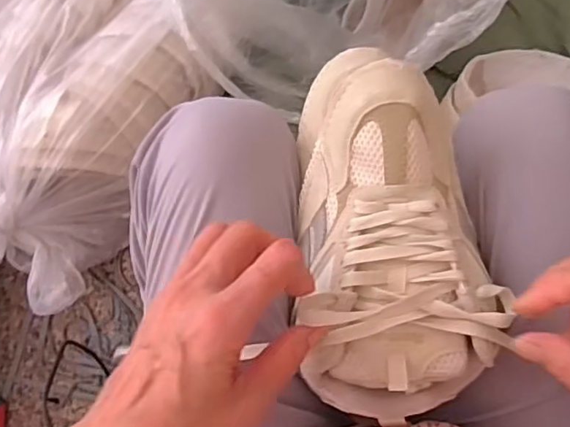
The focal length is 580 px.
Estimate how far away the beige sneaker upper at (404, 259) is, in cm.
36.9
